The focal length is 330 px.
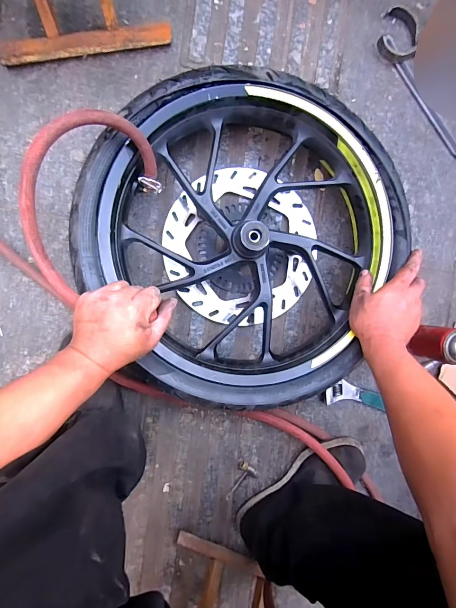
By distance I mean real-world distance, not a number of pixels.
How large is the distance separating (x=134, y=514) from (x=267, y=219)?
0.60m

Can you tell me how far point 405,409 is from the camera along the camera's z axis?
36.2 centimetres

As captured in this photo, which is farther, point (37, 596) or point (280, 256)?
point (280, 256)

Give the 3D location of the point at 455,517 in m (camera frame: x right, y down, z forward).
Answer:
(0.192, 0.180, 0.276)

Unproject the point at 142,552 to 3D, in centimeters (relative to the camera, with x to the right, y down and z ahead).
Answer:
(-15.9, 46.4, 61.2)

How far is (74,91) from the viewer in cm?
58.3

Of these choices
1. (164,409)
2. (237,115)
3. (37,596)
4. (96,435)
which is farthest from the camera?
(164,409)

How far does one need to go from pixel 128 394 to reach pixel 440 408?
1.579 ft

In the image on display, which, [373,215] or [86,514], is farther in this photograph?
[373,215]

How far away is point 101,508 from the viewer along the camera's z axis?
0.28 m

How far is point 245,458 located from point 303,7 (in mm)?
872

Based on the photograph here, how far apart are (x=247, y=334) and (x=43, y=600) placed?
481 millimetres

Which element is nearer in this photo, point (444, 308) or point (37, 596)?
point (37, 596)

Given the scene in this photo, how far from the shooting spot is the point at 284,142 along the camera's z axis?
2.057 feet

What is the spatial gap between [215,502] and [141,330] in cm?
41.6

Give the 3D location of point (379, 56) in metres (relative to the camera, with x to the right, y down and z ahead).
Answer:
(0.298, -0.488, 0.645)

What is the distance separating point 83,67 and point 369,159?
1.716 feet

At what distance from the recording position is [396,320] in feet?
1.58

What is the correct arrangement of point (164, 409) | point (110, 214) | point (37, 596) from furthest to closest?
point (164, 409), point (110, 214), point (37, 596)

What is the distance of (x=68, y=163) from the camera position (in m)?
0.58

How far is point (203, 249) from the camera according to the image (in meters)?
0.61

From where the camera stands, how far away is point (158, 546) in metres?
0.62

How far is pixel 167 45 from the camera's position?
594 millimetres
